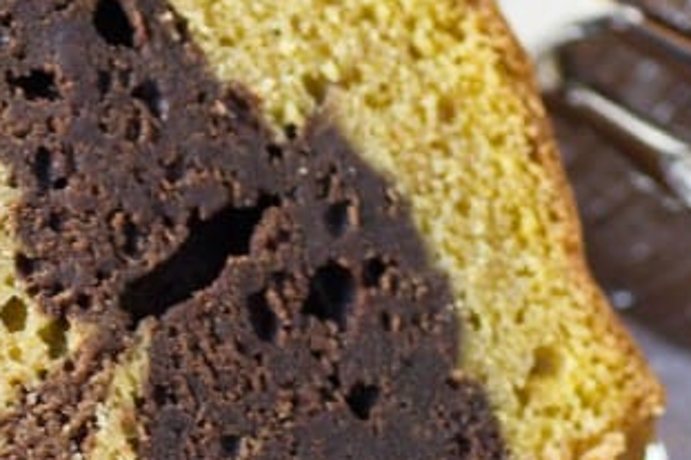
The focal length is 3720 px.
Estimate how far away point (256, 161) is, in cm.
28.3
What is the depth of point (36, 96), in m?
0.28
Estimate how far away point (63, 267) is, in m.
0.28
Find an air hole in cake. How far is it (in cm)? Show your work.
Pixel: (194, 261)
Edges: (127, 316), (272, 198)
Size in the image = sqrt((272 - 127)**2 + (316 - 198)**2) = 187 px
Physical size ~ 1.4 cm
Depth = focal length * physical size / size in the image = 3720 * 1.4 / 187 = 27.9 cm
